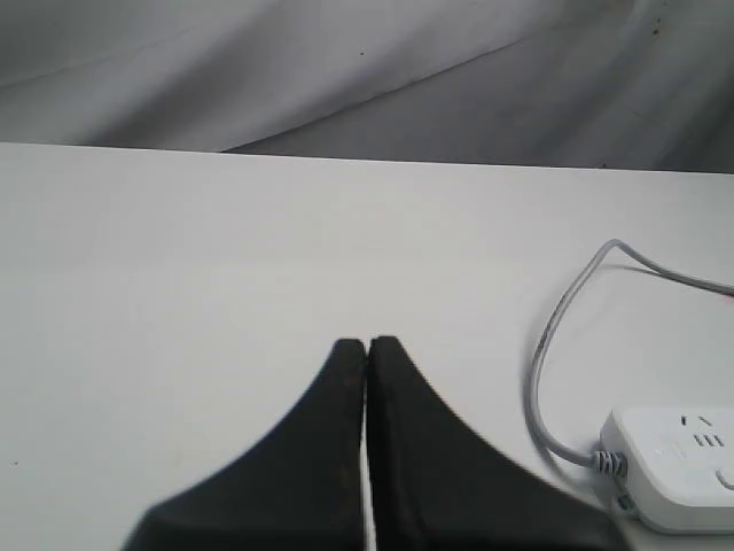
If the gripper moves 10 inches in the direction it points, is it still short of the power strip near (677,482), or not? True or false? False.
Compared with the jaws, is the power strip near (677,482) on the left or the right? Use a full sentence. Measured against the claw, the power strip near (677,482) lies right.
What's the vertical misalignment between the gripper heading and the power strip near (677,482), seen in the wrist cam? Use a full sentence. Seen from the wrist camera, the power strip near (677,482) sits off the gripper axis vertically, at 5.6 inches down.
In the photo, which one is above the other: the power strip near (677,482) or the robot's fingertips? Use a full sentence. The robot's fingertips appear above the power strip near (677,482) in the photo.
